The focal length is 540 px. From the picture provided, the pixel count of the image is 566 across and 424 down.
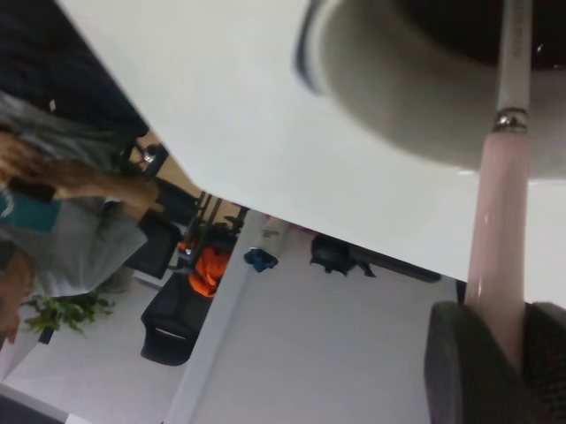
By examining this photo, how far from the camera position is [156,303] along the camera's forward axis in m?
3.419

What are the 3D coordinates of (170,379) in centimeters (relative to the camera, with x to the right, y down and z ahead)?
(-101.0, 137.8, 464.1)

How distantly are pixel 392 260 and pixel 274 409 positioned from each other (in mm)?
493

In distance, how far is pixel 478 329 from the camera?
0.109 m

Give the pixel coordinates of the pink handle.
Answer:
(500, 239)

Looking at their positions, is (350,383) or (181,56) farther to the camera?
(350,383)

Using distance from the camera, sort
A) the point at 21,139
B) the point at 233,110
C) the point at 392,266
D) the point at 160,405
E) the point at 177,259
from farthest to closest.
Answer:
the point at 160,405 > the point at 177,259 > the point at 392,266 > the point at 21,139 > the point at 233,110

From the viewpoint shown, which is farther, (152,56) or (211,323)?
(211,323)

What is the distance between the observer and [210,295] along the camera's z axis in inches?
129.31

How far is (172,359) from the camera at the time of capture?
3.481 meters

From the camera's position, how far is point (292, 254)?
60.77 inches

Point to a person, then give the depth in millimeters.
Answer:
[72, 213], 1362 millimeters

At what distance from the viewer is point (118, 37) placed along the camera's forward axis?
40.1cm

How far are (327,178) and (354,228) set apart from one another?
0.127m

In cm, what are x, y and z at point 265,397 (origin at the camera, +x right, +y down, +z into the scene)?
(-6.0, 46.9, 142.2)

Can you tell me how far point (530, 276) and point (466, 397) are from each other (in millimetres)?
502

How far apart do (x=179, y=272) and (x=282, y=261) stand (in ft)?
6.364

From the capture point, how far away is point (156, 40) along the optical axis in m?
0.382

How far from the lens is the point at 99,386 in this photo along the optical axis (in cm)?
471.4
